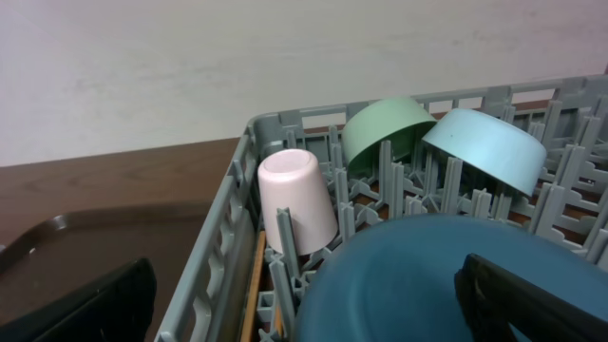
the blue plate located at (381,295) horizontal side vs hand	right
sideways offset of the cup located at (290,177) from fingertips	left 1.0 cm
forward distance from fingertips along the gripper's axis to the cup located at (290,177)	16.8 cm
